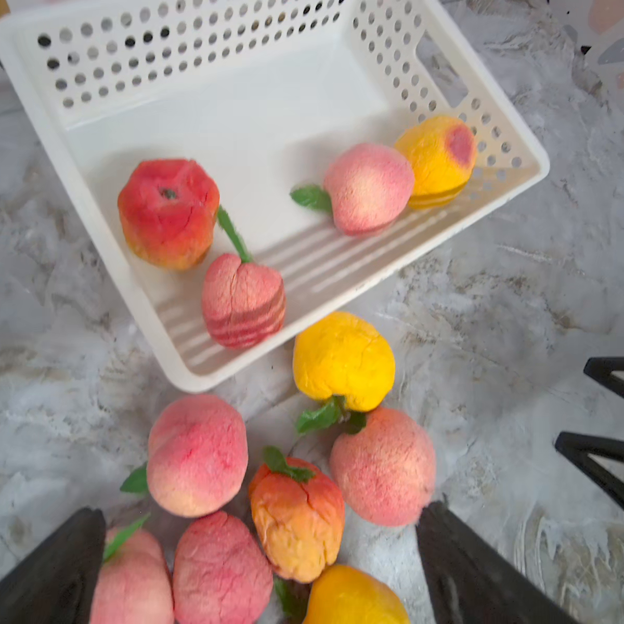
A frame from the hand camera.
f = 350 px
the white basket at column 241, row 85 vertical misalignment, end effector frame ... Up 5.0 inches.
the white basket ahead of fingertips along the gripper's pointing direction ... 13.2 inches.
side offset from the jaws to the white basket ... Left 0.8 inches.
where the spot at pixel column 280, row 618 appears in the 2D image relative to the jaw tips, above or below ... Below.
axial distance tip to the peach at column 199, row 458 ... 3.2 inches.
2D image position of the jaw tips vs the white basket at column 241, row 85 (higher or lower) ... Lower.
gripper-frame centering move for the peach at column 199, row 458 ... Left 1.4 inches; down 2.4 inches.
